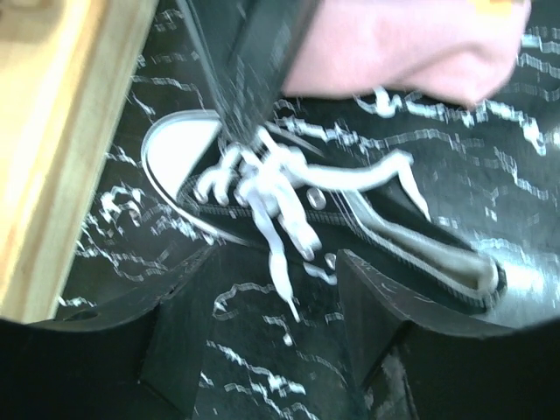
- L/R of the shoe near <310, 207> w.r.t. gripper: Right.
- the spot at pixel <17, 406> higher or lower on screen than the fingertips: Lower.
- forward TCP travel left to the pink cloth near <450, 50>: 148 millimeters.
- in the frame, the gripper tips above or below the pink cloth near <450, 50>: Below.
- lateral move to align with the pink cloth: Right 114 millimeters.
